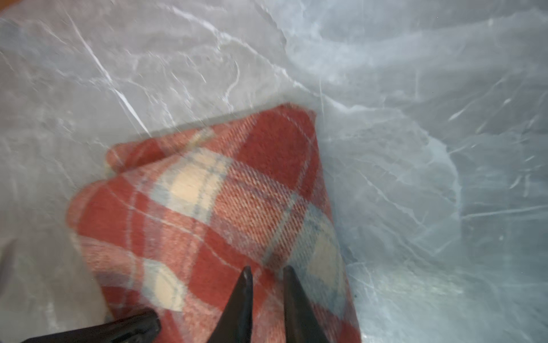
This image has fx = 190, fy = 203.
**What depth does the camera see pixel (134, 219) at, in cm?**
14.1 cm.

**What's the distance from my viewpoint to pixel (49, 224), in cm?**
24.2 cm.

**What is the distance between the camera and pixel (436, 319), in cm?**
12.0 cm.

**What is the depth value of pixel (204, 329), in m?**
0.133 m.

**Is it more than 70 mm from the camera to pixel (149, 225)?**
Yep.

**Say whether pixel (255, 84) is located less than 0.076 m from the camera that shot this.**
Nope.

